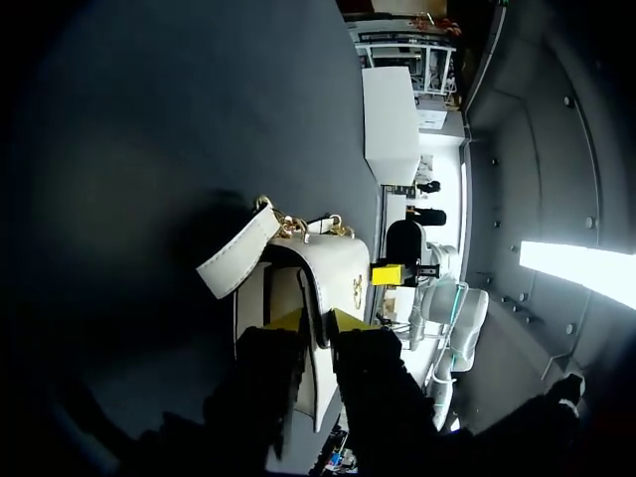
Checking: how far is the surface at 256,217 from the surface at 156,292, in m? 0.064
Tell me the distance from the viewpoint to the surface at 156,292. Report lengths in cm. 7.5
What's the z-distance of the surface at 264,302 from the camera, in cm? 12.0
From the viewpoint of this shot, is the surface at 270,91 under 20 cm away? yep
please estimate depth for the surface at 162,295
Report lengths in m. 0.078
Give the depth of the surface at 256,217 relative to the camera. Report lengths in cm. 10.3
